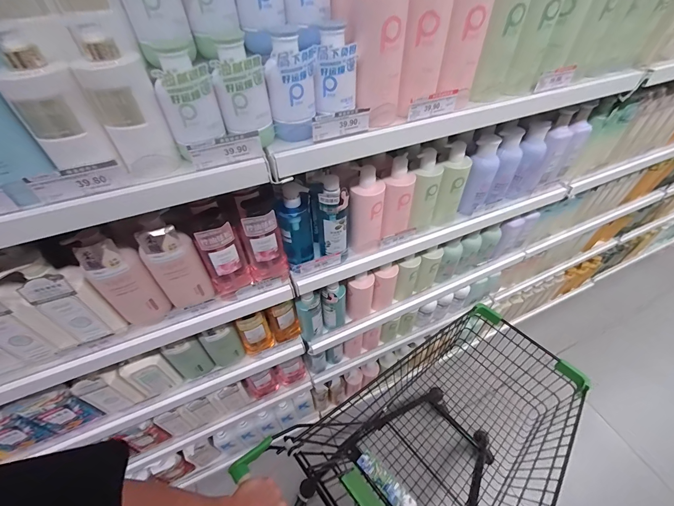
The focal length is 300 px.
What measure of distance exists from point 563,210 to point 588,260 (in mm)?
749

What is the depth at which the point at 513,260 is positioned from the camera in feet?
3.81

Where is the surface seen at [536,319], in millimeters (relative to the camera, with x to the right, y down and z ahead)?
(1345, 449, 2054)

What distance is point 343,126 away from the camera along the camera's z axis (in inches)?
19.38

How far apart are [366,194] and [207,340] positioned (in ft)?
1.70

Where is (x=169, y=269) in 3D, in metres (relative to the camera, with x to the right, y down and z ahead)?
(-0.299, 0.030, 0.542)

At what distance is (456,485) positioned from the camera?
94.5cm

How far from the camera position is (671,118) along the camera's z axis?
0.96m

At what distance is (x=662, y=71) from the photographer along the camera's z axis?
0.72 meters

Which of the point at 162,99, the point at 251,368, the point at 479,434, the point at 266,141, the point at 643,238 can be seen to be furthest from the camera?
the point at 643,238

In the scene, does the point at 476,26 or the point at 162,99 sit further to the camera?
the point at 476,26

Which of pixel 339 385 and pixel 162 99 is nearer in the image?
pixel 162 99

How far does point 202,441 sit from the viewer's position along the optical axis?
1080mm

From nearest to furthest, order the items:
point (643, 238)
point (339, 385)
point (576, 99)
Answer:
point (576, 99) → point (339, 385) → point (643, 238)

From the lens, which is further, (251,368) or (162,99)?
(251,368)

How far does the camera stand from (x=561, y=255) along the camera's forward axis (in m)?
1.42

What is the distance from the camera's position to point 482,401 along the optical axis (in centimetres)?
106.8

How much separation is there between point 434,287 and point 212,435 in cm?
93.6

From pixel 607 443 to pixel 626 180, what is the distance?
1148 mm

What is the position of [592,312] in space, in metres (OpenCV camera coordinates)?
(1.862, 0.432, 2.217)

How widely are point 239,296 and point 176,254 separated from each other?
0.17 m

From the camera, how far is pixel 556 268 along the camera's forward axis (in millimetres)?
1492

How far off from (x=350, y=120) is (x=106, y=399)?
32.45 inches
